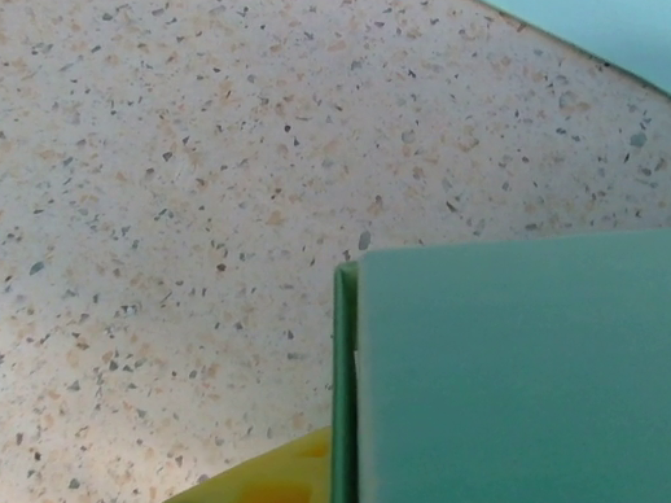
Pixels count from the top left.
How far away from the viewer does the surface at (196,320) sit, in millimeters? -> I'd say 143 millimeters.
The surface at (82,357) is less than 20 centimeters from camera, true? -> yes
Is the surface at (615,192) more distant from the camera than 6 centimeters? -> yes
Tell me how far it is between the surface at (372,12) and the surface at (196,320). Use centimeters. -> My estimate is 10.8 centimeters.
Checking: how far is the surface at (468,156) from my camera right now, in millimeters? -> 146 millimeters, roughly.
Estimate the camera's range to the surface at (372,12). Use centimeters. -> It's roughly 15.9 centimeters from the lens.
